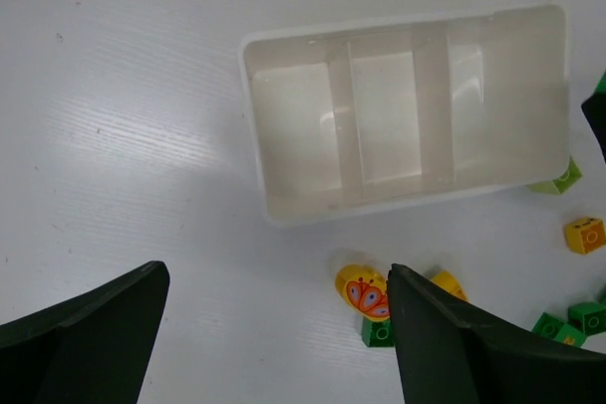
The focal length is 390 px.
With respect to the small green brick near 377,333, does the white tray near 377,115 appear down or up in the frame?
up
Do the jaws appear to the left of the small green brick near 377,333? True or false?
true
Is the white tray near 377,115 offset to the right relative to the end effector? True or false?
true
